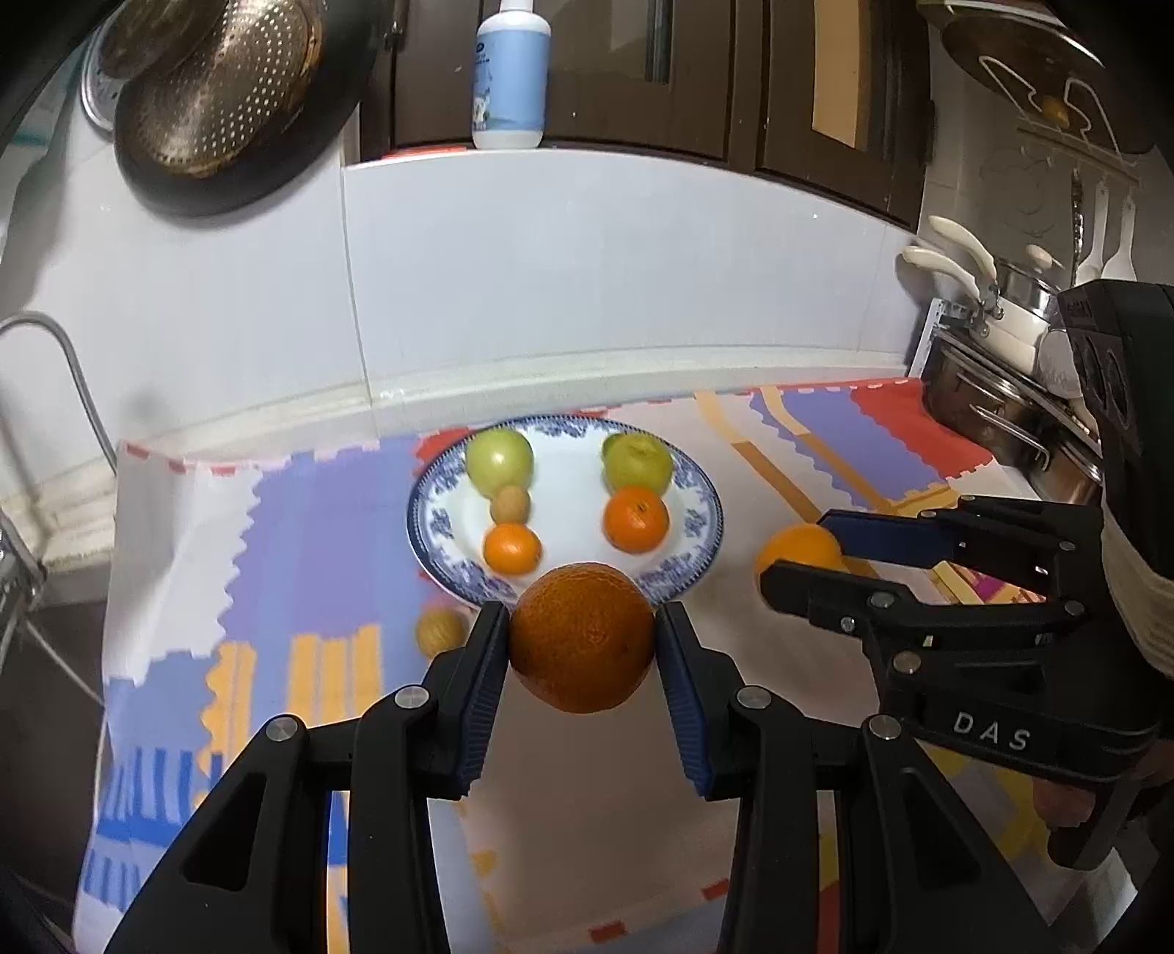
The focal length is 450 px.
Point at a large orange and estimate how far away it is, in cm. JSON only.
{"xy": [580, 627], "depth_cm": 10.1}
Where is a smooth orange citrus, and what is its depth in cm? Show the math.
Location: (633, 514)
Edges: (620, 550), (650, 490)
Size in pixels = sqrt((650 - 620)^2 + (550 - 490)^2) = 67 px
Actual size: about 4.1 cm
Depth = focal length * actual size / size in pixels = 450 * 4.1 / 67 = 27.5 cm
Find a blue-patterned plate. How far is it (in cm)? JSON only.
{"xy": [450, 521], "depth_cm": 29.5}
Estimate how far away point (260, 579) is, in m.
0.251
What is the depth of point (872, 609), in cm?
10.5
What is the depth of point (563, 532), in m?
0.301
